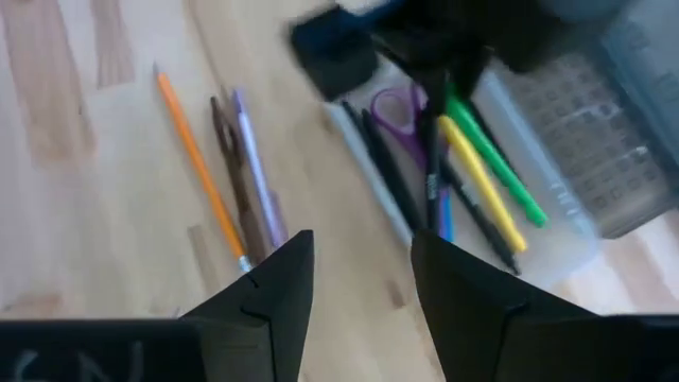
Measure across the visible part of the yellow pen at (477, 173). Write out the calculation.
True size: about 12.2 cm
Edges: (444, 116), (522, 251)
Apparent size = sqrt((522 - 444)^2 + (251 - 116)^2) = 156 px
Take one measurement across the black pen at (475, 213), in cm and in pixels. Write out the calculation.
True size: about 10.6 cm
Edges: (439, 162), (519, 273)
Apparent size = sqrt((519 - 439)^2 + (273 - 162)^2) = 137 px
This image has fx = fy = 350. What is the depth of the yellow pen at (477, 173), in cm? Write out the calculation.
Depth = focal length * true size / apparent size = 350 * 12.2 / 156 = 27.4 cm
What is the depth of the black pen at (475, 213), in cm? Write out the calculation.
Depth = focal length * true size / apparent size = 350 * 10.6 / 137 = 27.1 cm
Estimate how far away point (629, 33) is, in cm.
31.3
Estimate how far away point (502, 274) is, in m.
0.07
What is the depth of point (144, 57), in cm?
27.4
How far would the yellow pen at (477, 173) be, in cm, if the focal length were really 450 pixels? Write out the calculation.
Depth = focal length * true size / apparent size = 450 * 12.2 / 156 = 35.2 cm
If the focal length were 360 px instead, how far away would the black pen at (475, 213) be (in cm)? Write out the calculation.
Depth = focal length * true size / apparent size = 360 * 10.6 / 137 = 27.9 cm
